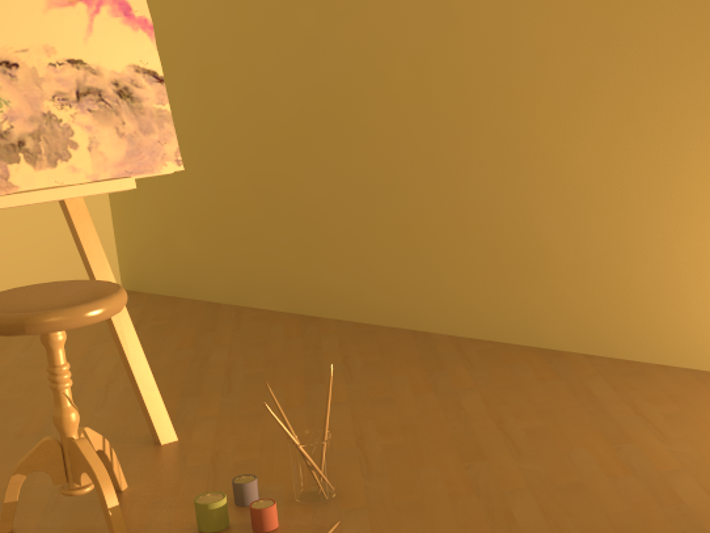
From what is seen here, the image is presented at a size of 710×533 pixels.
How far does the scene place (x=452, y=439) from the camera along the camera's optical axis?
3.11 m

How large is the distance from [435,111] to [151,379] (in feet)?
4.49

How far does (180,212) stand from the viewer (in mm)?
4981

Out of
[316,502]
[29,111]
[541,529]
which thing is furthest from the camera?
[29,111]

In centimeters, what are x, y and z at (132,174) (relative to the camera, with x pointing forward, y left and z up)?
(322, 60, 25)

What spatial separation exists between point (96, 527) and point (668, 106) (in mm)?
1974

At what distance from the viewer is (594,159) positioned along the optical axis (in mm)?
3590

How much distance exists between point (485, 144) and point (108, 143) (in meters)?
1.27

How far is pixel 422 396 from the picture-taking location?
350 centimetres

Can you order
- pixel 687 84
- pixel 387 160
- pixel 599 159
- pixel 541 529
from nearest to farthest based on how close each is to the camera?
pixel 541 529 < pixel 687 84 < pixel 599 159 < pixel 387 160

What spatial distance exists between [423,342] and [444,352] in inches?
6.5

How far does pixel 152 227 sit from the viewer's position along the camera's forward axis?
5.12m

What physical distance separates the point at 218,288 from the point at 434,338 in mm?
1191

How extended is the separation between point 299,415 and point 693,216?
1.31m

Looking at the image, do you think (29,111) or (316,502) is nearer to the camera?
(316,502)

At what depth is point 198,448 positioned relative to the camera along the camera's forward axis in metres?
3.23

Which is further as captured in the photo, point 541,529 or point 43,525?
point 43,525

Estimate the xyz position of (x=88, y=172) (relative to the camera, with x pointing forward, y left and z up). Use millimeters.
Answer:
(3166, 700, 247)

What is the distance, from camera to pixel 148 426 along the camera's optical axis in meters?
3.32

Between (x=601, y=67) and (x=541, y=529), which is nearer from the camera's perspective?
(x=541, y=529)

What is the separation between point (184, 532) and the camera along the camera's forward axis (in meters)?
2.70

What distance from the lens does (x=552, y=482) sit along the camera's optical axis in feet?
9.06

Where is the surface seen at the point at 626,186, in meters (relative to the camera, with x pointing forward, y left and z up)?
(3.53, -0.84, 0.25)
